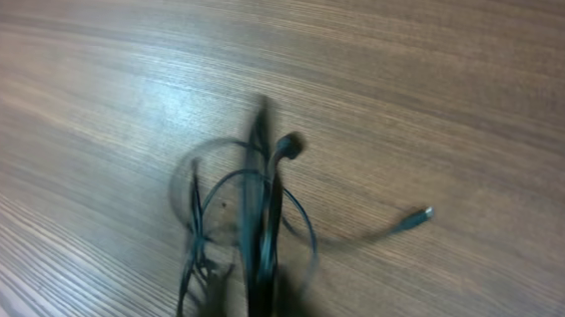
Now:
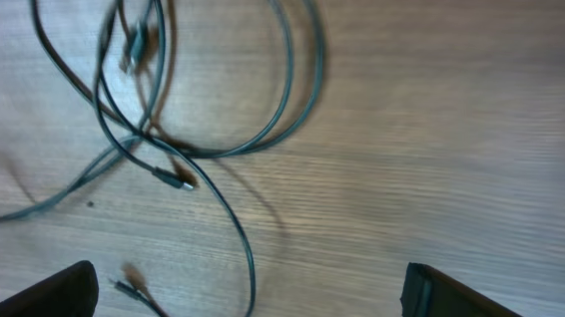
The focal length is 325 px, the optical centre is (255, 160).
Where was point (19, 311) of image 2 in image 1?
on the gripper
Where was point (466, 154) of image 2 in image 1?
[521, 242]
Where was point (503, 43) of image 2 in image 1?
[559, 180]
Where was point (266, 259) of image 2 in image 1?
[358, 273]
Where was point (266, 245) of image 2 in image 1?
[361, 263]
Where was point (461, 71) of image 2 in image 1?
[528, 188]
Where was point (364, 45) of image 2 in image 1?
[467, 154]
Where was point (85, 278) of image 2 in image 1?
on the gripper
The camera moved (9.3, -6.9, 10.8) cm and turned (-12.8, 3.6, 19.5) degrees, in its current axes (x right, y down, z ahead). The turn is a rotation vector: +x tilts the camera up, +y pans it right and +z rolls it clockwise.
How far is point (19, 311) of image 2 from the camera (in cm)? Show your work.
Same point in image 1: it moves with the camera, so can't triangulate
Depth by eye ≈ 6.5 cm
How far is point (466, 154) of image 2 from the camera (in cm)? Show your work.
Same point in image 1: (521, 242)
Lens distortion: small
Corrected for the turn = (521, 242) rotated by (12.8, -3.6, -19.5) degrees = (488, 82)
Parallax in y = 82 - 154 = -72 px
Pixels from centre = 82 - 160 = -78 px
Depth = (focal length × move down - pixels from centre × move ahead) / parallax = (325 × (-6.9) - (-78) × 10.8) / (-72) = (-2242.5 - (-842.4)) / (-72) = -1400.1 / (-72) = 19.4 cm
